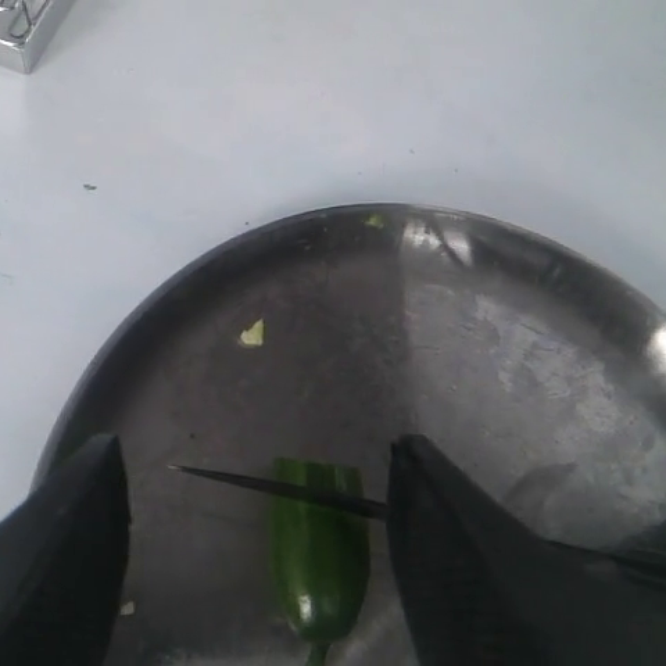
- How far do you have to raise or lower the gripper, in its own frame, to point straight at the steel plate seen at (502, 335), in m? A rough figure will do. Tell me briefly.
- The gripper should go 0.03 m down.
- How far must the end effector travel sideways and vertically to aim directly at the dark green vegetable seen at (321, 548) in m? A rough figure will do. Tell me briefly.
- Jog 0.02 m to the right and 0.07 m down.
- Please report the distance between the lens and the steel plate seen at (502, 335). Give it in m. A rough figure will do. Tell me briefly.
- 0.26 m, roughly.
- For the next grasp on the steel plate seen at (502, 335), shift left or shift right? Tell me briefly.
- right
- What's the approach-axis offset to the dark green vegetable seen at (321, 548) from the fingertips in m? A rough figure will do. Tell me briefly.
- 0.06 m.
